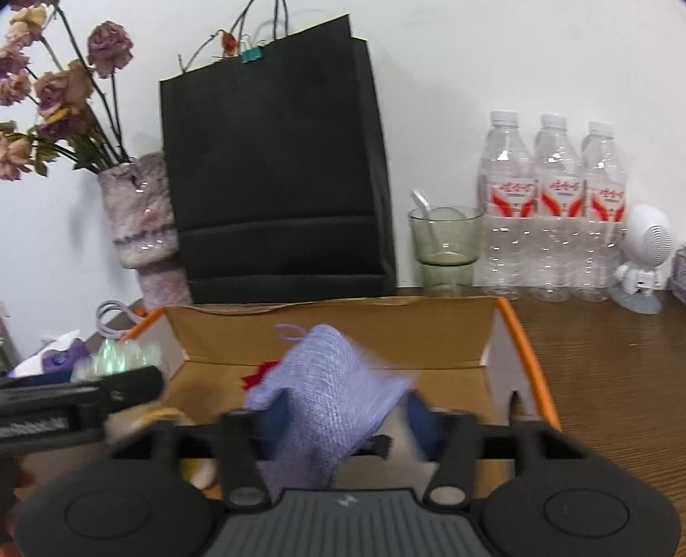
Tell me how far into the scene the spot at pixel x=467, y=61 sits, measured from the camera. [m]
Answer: The camera is 0.330 metres from the spot at pixel x=467, y=61.
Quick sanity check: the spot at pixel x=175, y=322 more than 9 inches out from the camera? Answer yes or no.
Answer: Yes
